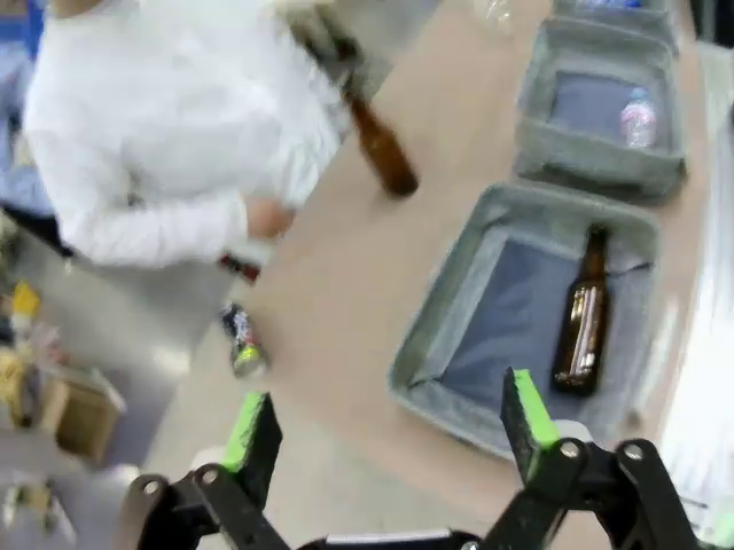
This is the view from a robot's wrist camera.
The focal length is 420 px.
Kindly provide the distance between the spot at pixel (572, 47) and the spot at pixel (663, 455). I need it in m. 0.637 m
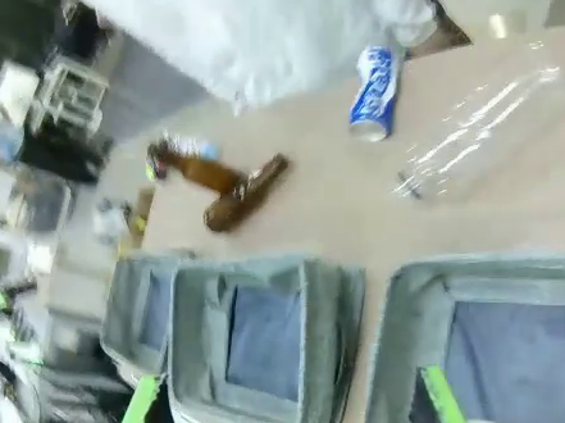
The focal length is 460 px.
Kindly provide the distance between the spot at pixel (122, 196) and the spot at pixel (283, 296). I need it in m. 3.306 m
